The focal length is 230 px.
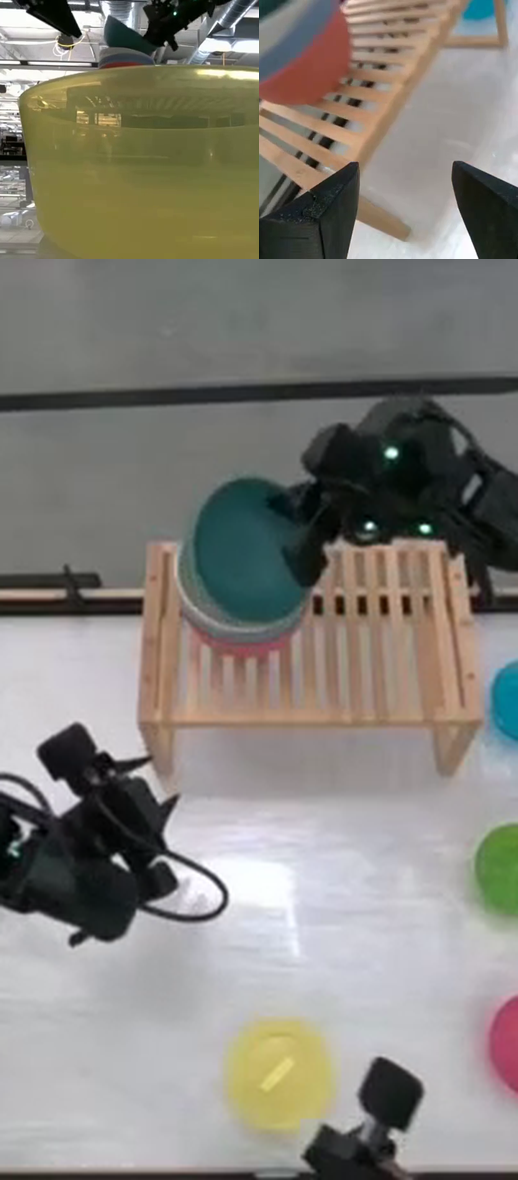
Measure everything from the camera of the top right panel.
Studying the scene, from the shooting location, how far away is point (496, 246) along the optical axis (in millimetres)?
73

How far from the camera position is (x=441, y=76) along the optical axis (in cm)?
48.6

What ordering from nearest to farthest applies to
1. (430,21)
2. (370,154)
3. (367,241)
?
1. (370,154)
2. (430,21)
3. (367,241)

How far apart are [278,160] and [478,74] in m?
0.373

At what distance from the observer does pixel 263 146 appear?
0.979 ft

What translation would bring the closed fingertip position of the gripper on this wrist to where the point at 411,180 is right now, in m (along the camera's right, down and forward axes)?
(0.029, 0.063, 0.274)

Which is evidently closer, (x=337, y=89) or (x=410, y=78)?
(x=410, y=78)

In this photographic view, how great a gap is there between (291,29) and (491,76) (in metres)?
0.354

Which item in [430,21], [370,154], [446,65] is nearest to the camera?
[370,154]

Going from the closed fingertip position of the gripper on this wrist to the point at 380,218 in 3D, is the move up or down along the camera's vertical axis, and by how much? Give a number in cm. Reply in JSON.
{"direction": "down", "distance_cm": 8.6}

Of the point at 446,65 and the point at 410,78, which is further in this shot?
the point at 446,65

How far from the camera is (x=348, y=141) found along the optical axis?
0.231 metres

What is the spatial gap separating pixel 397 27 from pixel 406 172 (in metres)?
0.225

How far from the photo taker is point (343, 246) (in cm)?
8.0

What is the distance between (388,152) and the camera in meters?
0.437

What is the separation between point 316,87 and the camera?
25.6 centimetres

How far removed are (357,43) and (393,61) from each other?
9.0cm

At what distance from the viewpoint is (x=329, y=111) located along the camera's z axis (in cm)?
27.1

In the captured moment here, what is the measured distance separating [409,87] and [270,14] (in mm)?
144

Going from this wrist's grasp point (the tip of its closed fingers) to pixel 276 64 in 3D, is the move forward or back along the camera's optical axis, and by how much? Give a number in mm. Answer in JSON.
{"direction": "forward", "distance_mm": 101}

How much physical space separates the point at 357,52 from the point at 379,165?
20.5 cm

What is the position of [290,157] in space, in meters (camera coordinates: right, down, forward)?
(-0.111, 0.032, 0.259)

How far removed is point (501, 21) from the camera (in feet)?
1.406

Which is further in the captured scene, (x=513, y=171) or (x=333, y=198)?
(x=513, y=171)

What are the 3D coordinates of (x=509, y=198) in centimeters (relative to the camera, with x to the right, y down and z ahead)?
(3.6, 2.0, 6.9)

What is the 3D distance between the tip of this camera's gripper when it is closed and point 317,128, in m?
0.181

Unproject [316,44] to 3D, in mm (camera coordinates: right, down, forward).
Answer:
(-70, -83, 225)
